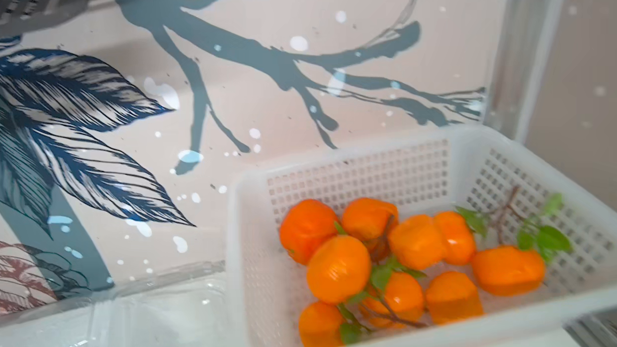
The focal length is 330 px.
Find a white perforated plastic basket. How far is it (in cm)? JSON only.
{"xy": [435, 169], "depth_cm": 46.6}
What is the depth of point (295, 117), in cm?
42.3
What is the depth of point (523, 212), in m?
0.379
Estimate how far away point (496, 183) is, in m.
0.419
